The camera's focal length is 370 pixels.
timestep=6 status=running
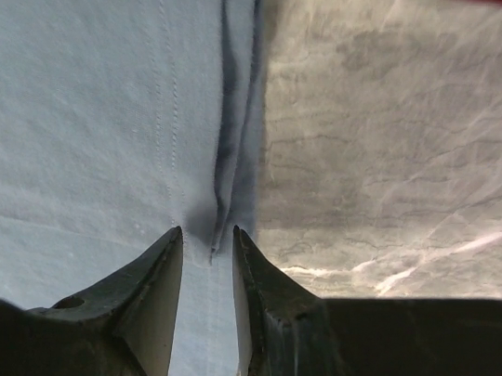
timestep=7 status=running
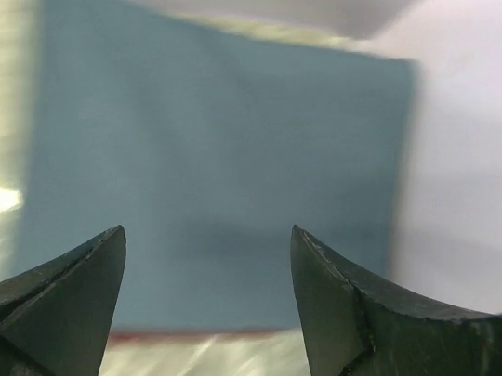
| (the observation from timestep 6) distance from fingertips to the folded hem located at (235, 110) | 0.055 m |
